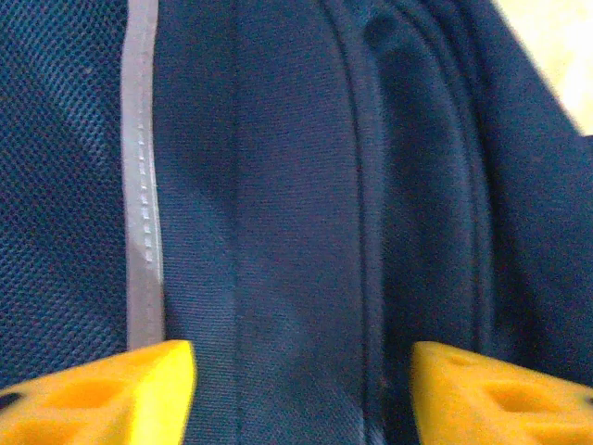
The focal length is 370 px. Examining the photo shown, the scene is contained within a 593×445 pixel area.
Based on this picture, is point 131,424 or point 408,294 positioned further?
point 408,294

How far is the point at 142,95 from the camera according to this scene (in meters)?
0.094

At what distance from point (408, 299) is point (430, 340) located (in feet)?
0.040

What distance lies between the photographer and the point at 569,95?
0.137m

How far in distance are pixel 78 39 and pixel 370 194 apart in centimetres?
8.6

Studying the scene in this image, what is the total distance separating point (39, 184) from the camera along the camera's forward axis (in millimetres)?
95

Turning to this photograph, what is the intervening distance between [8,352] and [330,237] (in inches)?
3.41

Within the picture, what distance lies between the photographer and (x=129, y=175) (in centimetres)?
9.2

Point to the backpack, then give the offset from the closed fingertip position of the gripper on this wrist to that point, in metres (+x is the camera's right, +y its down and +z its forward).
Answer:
(278,213), offset (-0.006, -0.032, -0.006)

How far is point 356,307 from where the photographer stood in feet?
0.283

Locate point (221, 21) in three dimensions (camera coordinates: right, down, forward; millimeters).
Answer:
(-19, -52, 94)

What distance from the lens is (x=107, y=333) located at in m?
0.092

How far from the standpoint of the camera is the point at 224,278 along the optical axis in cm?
9.0

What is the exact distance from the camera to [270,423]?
0.303 ft

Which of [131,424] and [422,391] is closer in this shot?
[131,424]

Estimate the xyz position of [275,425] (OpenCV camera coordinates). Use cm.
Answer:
(-0.5, 5.2, 9.2)

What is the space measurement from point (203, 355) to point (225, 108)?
0.062 meters
